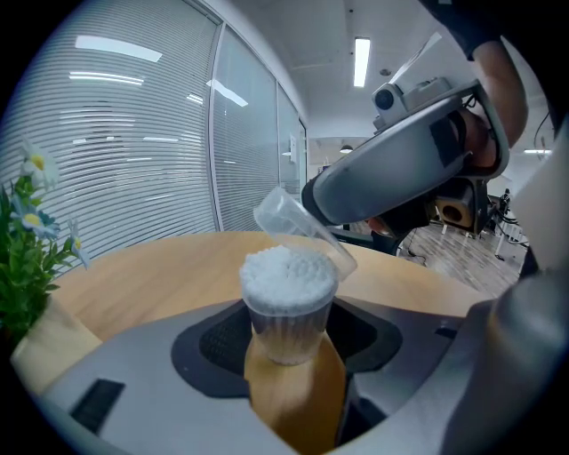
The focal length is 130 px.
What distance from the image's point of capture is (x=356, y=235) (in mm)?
612

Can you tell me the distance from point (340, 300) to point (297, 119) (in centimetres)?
317.5

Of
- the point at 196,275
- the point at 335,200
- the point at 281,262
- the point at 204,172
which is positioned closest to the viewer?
the point at 335,200

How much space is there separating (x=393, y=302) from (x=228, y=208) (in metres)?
1.04

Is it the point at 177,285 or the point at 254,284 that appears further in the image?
the point at 177,285

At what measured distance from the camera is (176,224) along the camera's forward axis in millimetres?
595

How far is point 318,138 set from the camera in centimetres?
309.0

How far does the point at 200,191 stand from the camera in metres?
0.72

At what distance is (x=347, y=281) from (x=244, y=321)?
14.3 centimetres

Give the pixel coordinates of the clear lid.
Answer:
[298,227]

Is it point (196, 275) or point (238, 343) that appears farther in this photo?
point (196, 275)

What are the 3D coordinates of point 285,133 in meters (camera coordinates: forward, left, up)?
(1.819, 0.019, 1.477)

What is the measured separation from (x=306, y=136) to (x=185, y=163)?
133.36 inches

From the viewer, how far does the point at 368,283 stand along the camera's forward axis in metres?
0.16

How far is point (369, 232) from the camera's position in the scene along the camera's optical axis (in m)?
2.23

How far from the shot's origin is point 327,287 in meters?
0.06

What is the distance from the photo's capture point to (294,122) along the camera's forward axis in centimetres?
213.6

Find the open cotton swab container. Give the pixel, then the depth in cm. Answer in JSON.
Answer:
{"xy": [286, 298], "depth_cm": 5.9}

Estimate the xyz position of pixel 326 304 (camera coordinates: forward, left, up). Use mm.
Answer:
(63, -21, -40)
